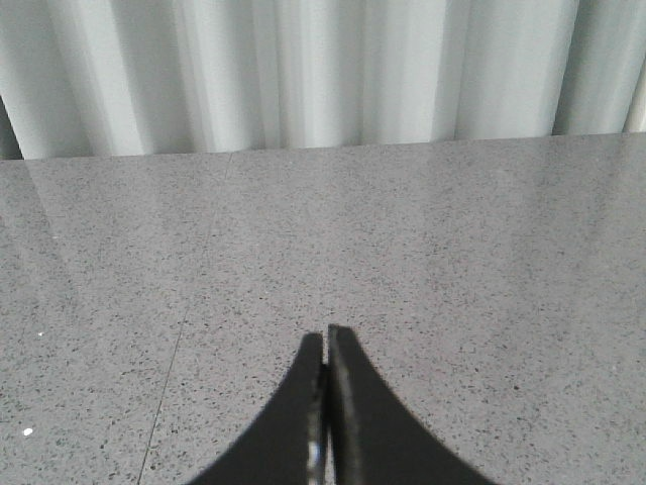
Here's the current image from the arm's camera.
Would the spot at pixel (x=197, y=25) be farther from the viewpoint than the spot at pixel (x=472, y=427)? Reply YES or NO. YES
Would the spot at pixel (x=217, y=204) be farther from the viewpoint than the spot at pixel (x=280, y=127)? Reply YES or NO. NO
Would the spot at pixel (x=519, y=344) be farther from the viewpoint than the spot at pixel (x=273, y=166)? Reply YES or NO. NO
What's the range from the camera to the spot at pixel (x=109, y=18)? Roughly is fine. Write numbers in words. five hundred seventy-six millimetres
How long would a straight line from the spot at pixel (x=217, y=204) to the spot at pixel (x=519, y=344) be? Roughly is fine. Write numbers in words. three hundred forty-one millimetres
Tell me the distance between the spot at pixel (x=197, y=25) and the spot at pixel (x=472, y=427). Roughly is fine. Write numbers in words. five hundred twenty-seven millimetres
